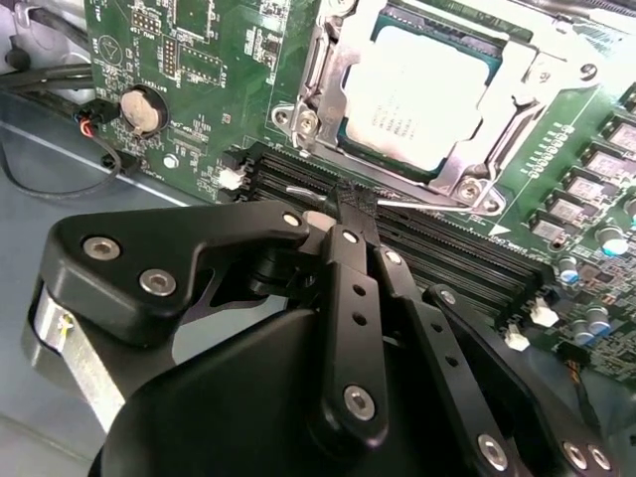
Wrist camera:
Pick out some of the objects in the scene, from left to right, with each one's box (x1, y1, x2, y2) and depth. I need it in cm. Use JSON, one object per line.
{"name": "black cable", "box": [0, 136, 122, 201], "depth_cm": 19.2}
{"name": "black cable", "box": [0, 64, 92, 87], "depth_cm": 20.4}
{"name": "black cable", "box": [10, 77, 94, 92], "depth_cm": 20.1}
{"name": "black cable", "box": [15, 90, 78, 119], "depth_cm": 22.5}
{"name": "black cable", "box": [29, 8, 89, 51], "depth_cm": 19.1}
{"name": "green motherboard", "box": [85, 0, 636, 386], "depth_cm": 16.3}
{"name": "black cable", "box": [565, 361, 602, 436], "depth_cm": 16.7}

